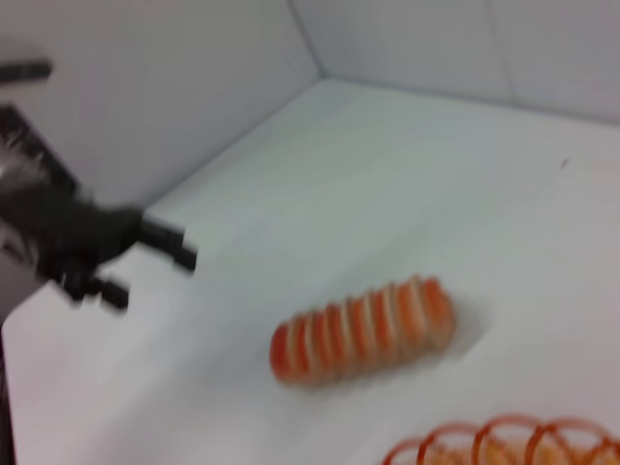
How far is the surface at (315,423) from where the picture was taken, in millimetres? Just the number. 426
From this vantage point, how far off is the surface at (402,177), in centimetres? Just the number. 62.2
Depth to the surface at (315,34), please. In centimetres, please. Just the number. 89.2
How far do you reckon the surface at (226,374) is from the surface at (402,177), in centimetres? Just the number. 27.2
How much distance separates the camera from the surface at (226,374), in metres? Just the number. 0.515
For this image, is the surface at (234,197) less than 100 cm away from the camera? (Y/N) Y.
